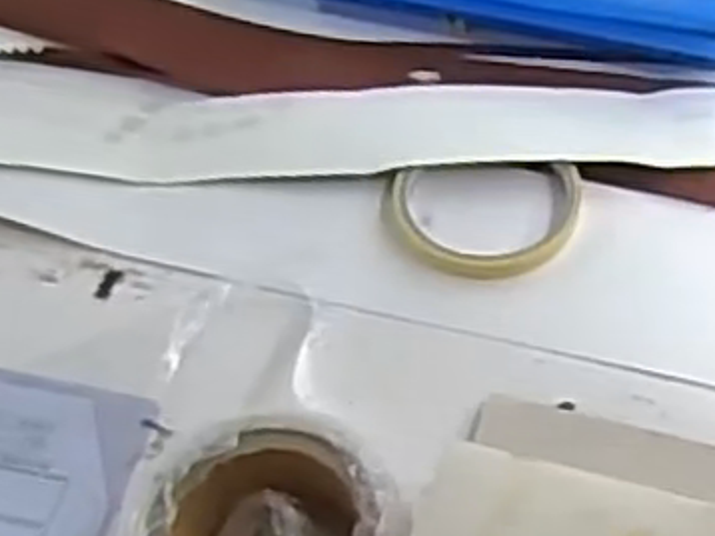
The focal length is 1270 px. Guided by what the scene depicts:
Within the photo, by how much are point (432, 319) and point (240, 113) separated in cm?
15.2

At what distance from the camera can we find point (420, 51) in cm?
65.5

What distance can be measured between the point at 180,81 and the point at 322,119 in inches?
2.94

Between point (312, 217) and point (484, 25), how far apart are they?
145 millimetres

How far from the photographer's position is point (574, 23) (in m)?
0.636

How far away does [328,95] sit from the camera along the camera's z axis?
63.6 centimetres

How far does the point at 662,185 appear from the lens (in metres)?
0.588

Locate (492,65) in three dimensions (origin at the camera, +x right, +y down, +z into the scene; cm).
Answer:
(6.8, -10.2, 64.3)

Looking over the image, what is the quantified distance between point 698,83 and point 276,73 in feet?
0.692

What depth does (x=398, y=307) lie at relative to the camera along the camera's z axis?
1.854 feet

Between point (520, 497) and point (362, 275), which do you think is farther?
point (362, 275)

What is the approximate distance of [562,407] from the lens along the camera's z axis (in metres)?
0.527

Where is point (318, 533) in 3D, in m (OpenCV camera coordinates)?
(-0.015, 0.099, 0.476)

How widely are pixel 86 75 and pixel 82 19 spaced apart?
3.3 centimetres

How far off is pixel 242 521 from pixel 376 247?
154 mm

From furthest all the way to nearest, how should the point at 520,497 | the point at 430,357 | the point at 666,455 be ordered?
the point at 430,357 → the point at 666,455 → the point at 520,497

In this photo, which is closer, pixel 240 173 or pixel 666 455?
pixel 666 455

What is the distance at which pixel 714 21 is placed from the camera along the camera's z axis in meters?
0.614

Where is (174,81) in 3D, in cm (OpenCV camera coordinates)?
(-8.9, -9.2, 64.6)

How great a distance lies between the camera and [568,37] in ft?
2.095

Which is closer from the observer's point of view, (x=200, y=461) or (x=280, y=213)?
(x=200, y=461)

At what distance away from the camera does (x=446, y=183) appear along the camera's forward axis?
0.603 meters

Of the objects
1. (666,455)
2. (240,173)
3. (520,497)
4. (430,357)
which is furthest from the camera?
(240,173)
